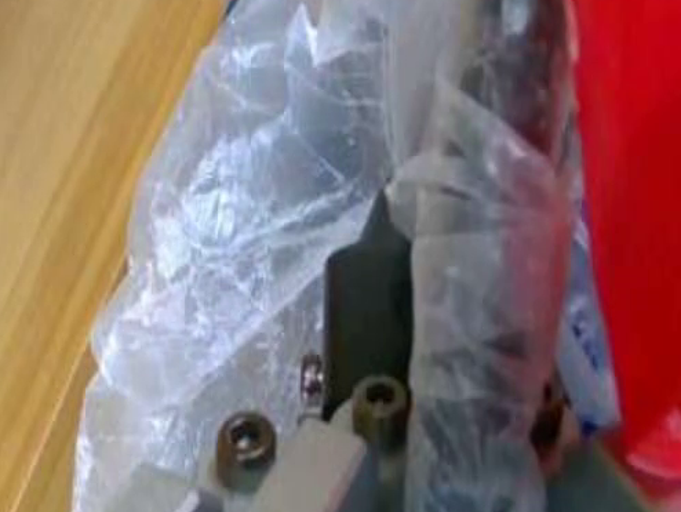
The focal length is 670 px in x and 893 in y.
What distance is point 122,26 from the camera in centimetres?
39.5

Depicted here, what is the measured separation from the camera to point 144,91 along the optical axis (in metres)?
0.381

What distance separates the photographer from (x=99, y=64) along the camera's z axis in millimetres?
393

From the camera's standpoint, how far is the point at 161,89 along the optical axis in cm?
37.8

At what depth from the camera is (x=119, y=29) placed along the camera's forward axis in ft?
1.296

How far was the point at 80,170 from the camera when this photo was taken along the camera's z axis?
0.381 metres

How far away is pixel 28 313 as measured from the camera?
0.369 meters
